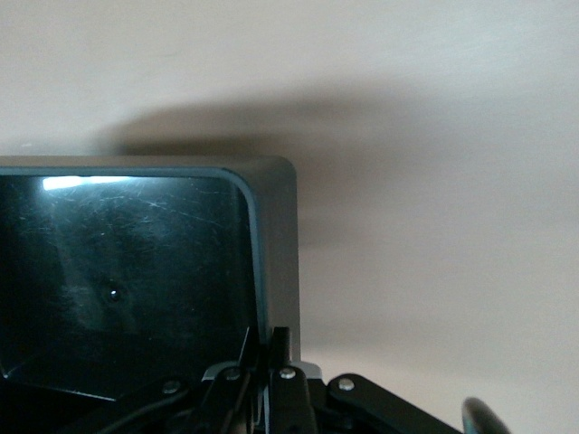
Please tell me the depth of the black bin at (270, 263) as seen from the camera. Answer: 0.142m
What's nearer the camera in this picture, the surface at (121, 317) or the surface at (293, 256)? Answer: the surface at (293, 256)
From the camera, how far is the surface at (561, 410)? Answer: 0.320m
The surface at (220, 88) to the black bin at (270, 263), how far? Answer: 0.209m
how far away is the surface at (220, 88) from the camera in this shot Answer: 0.297m
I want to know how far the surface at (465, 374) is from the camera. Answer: 0.334m
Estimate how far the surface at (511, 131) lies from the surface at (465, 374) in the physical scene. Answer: 0.229m
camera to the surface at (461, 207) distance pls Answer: 0.281m
